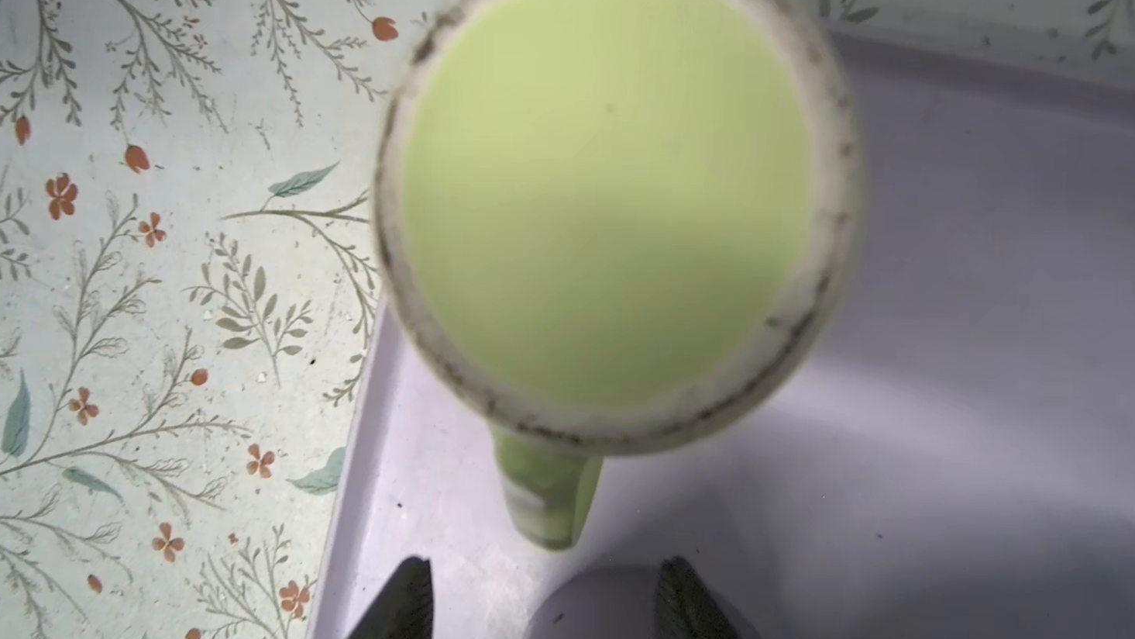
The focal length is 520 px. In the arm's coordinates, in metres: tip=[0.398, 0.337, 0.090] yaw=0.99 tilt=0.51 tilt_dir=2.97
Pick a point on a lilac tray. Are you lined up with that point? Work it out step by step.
Lilac tray: pixel (1009, 502)
Where the gripper would land: (591, 454)
Error right in the picture ≈ 0.116 m
Error up in the picture ≈ -0.006 m
Picture right, in the arm's axes = (cos(yaw), sin(yaw)) = (cos(0.99), sin(0.99)) = (0.549, 0.836)
Picture up, in the arm's axes = (-sin(yaw), cos(yaw)) = (-0.836, 0.549)
Move = error right × picture right + error up × picture up = 0.116 × (0.549, 0.836) + (-0.006) × (-0.836, 0.549) = (0.069, 0.094) m
Goal = tip + move = (0.398, 0.337) + (0.069, 0.094) = (0.467, 0.431) m
Length of the move = √(0.069² + 0.094²) = 0.117 m
Lined up (within 0.02 m)? 0.117 ≥ 0.02, so no
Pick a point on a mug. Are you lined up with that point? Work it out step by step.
Mug: pixel (616, 220)
Where the gripper would land: (591, 454)
Error right in the picture ≈ 0.016 m
Error up in the picture ≈ 0.057 m
Picture right, in the arm's axes = (cos(yaw), sin(yaw)) = (cos(0.99), sin(0.99)) = (0.549, 0.836)
Picture up, in the arm's axes = (-sin(yaw), cos(yaw)) = (-0.836, 0.549)
Move = error right × picture right + error up × picture up = 0.016 × (0.549, 0.836) + 0.057 × (-0.836, 0.549) = (-0.039, 0.045) m
Goal = tip + move = (0.398, 0.337) + (-0.039, 0.045) = (0.359, 0.382) m
Length of the move = √((-0.039)² + 0.045²) = 0.060 m
Lined up (within 0.02 m)? 0.060 ≥ 0.02, so no
